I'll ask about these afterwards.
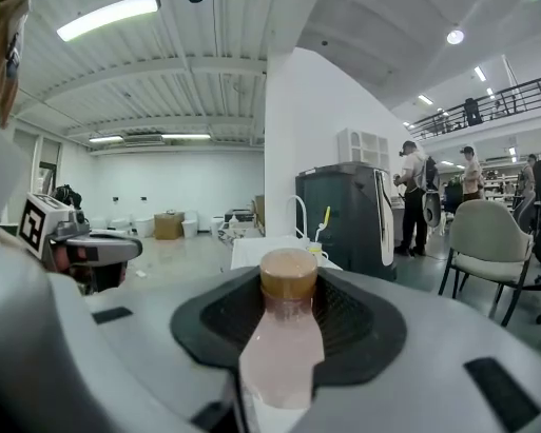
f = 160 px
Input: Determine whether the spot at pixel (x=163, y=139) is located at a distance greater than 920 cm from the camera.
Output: Nope.
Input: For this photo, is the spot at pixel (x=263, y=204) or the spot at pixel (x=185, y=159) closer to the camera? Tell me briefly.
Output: The spot at pixel (x=263, y=204), I think.
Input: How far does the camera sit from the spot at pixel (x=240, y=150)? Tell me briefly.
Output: Somewhere near 444 cm.
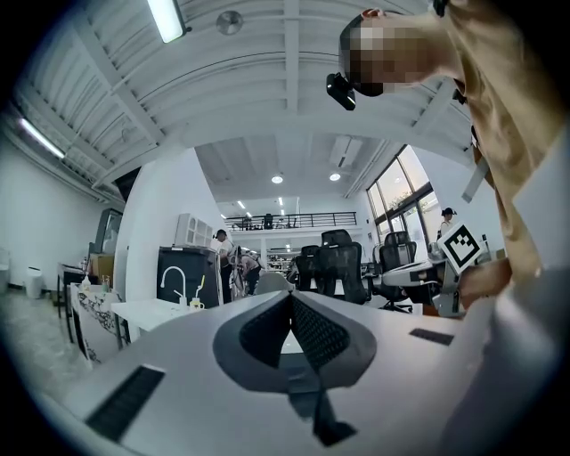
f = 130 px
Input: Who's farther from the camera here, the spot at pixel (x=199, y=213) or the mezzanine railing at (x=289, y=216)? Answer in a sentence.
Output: It would be the mezzanine railing at (x=289, y=216).
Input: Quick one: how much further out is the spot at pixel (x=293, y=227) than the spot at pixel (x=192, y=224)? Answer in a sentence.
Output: The spot at pixel (x=293, y=227) is 434 cm farther back.
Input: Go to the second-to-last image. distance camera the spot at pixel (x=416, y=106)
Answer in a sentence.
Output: It's roughly 382 cm from the lens.
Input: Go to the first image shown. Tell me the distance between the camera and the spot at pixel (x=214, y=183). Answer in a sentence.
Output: The depth is 469 cm.
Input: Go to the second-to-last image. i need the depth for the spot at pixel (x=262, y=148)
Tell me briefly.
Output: 442 cm, roughly.
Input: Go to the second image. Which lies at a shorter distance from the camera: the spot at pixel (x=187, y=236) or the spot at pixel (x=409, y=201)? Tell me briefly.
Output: Should be the spot at pixel (x=187, y=236).
